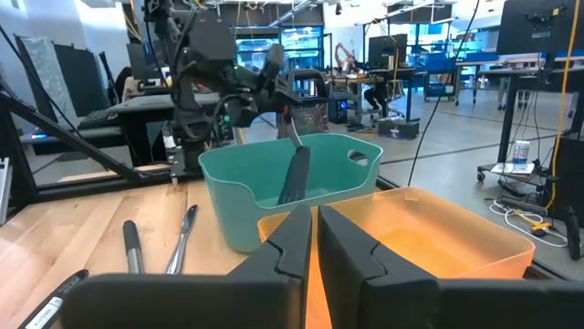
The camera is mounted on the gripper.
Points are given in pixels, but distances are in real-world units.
the point at column 127, row 154 distance from the point at column 370, row 207: 39.9 inches.
camera-to-point at column 570, row 164 distance: 72.7 inches.
depth order the point at column 496, row 248 vs the point at column 370, row 207 - farther: The point at column 370, row 207.
camera distance difference the point at column 429, row 139 vs the point at column 127, row 154: 119.3 inches.
the point at column 347, row 170 depth (from camera): 20.9 inches.
distance camera to the point at column 580, row 54: 75.6 inches.
